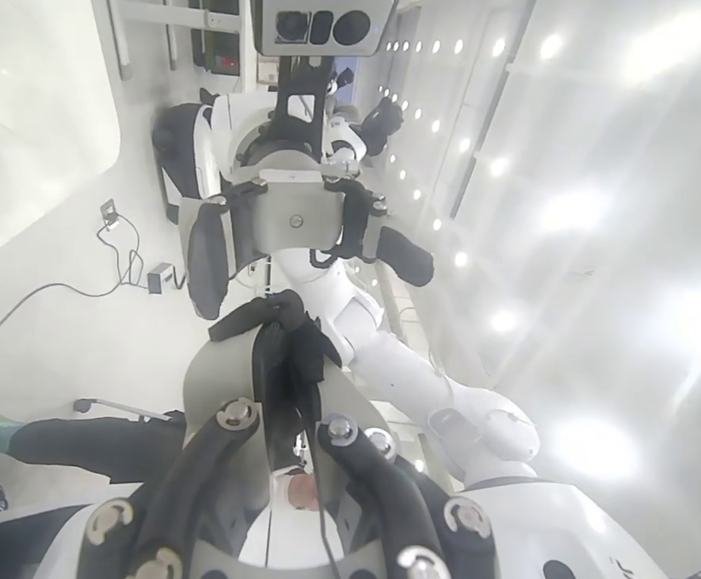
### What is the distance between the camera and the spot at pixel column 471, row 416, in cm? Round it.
The depth is 53 centimeters.

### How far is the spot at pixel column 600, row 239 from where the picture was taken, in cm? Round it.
The spot at pixel column 600, row 239 sits about 390 centimeters away.

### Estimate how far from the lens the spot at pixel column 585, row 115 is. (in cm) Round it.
Approximately 422 centimeters.

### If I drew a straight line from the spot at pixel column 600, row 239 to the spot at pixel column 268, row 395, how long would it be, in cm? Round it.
I'd say 448 centimeters.

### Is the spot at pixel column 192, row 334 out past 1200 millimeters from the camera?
yes

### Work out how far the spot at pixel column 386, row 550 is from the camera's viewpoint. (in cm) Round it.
6 centimeters, roughly.

